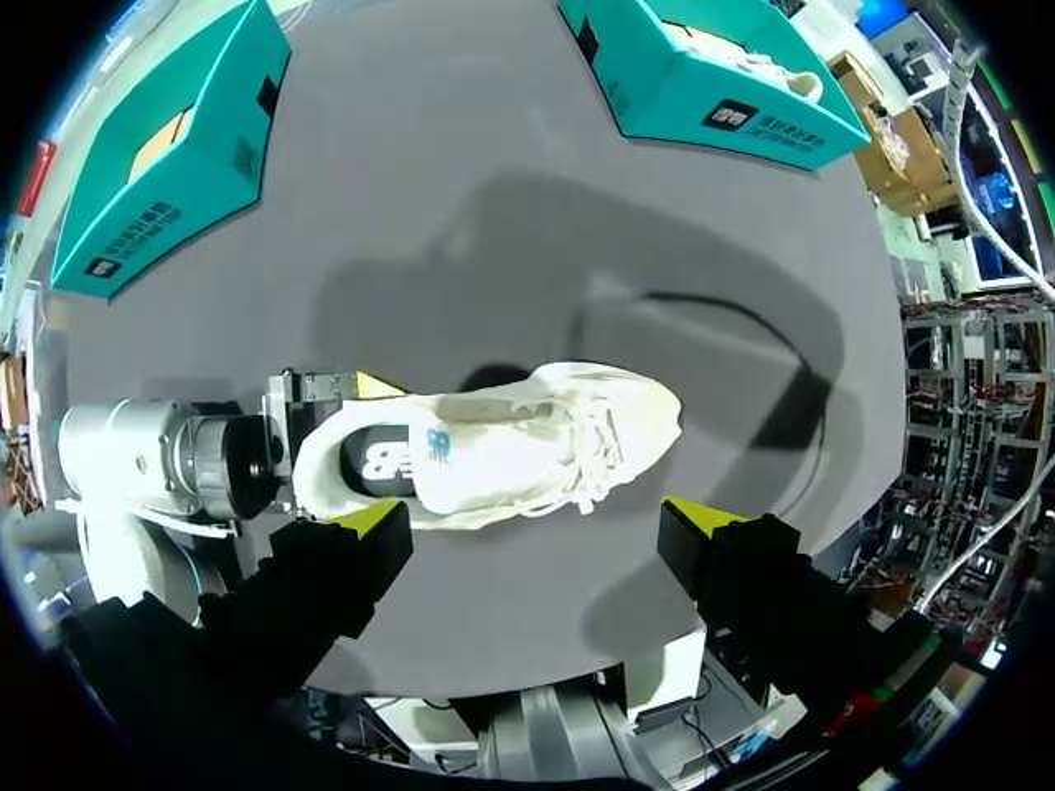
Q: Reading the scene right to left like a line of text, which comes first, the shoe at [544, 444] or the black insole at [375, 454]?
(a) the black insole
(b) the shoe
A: b
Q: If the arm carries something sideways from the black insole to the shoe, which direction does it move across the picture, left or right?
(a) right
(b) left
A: a
